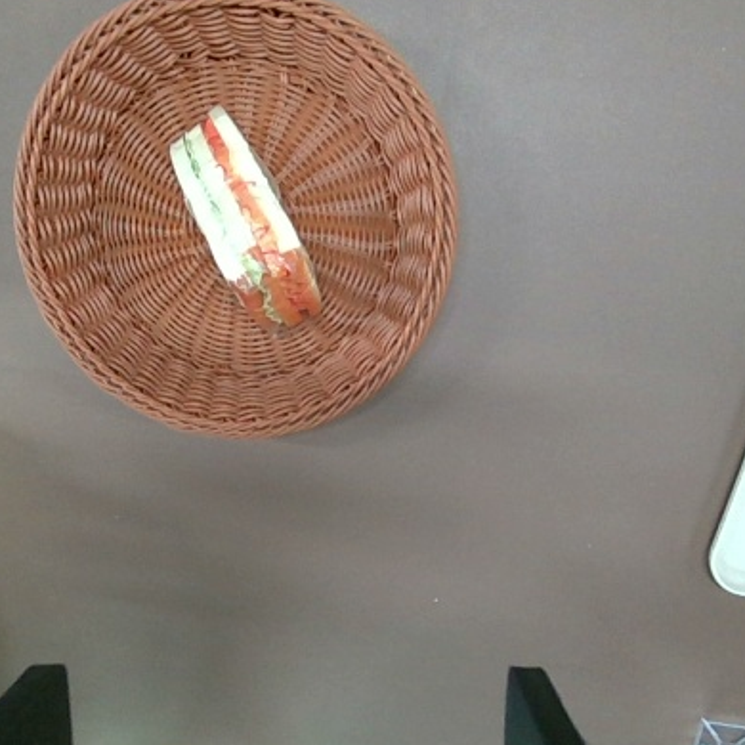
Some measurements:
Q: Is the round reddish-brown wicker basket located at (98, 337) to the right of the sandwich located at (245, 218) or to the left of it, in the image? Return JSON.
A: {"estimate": "left"}
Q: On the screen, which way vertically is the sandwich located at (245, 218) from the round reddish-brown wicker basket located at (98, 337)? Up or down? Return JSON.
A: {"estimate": "up"}
